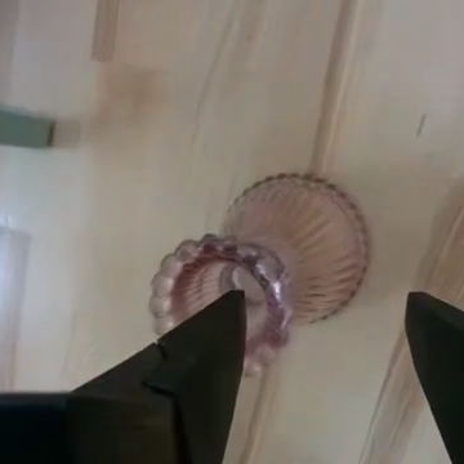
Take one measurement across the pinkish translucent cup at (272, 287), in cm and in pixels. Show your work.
Physical size ≈ 6.7 cm
Edge pixels: (222, 226), (303, 324)
Size in the image = √((303 - 222)² + (324 - 226)²) = 127 px
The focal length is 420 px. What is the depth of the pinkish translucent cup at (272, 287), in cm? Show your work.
Distance = focal length × physical size / size in the image = 420 × 6.7 / 127 = 22.2 cm
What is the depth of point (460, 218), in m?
0.203
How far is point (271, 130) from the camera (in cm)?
21.5
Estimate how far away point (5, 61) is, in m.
0.237
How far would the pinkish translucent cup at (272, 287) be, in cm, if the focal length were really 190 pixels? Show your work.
Distance = focal length × physical size / size in the image = 190 × 6.7 / 127 = 10.0 cm
